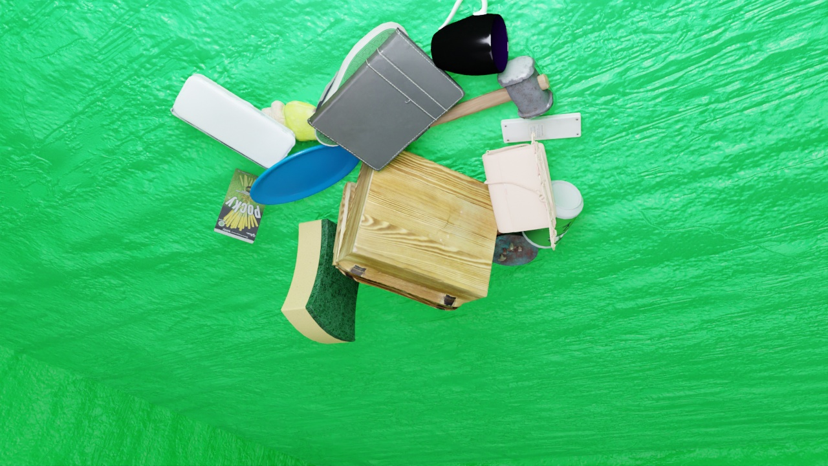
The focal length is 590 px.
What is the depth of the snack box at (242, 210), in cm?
122.5
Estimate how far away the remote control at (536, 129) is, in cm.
105.0
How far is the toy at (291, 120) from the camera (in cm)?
107.8
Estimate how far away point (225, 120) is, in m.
1.036
